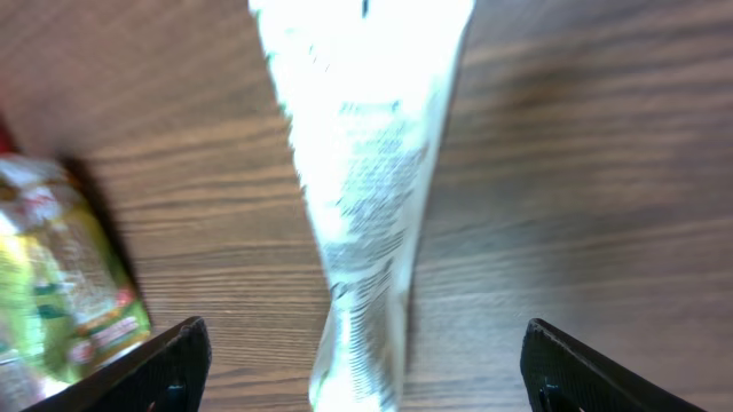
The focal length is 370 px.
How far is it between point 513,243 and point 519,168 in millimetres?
35

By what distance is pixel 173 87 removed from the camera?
189 mm

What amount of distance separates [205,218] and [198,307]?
71mm

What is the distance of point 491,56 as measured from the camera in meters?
0.142

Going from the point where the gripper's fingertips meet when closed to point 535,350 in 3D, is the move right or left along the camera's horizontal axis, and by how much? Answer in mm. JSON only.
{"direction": "right", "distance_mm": 40}

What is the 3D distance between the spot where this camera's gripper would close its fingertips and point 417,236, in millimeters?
90

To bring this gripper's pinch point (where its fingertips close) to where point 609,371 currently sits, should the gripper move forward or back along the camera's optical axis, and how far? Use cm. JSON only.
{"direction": "back", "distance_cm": 2.9}

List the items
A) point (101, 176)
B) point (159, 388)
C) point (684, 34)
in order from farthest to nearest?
point (101, 176), point (684, 34), point (159, 388)

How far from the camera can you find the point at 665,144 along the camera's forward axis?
13.6cm

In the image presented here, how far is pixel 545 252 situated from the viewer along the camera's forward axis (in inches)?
6.47

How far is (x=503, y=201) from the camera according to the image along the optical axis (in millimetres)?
162

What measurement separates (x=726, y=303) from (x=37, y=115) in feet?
1.205

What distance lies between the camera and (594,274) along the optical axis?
0.161 metres

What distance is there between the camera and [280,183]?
7.55 inches

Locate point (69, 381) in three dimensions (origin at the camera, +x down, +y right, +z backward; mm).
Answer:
(109, -180, -225)

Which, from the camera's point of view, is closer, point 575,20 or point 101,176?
point 575,20

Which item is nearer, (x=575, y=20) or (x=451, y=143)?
(x=575, y=20)

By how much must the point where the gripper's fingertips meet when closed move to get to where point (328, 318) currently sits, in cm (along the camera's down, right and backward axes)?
(3.1, -2.0, -11.8)

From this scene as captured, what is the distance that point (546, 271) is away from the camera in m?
0.168

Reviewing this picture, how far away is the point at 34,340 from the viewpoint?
20.6cm

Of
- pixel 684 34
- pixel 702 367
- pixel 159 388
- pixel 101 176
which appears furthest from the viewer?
pixel 101 176

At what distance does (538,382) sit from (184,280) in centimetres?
22.2

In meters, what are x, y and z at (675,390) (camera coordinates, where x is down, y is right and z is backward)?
(0.086, 0.144, -0.170)

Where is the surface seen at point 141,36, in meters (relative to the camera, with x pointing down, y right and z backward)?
(-0.084, -0.110, -0.183)

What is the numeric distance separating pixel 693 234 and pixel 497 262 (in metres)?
0.074

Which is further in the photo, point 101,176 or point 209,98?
point 101,176

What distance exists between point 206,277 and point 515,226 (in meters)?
0.184
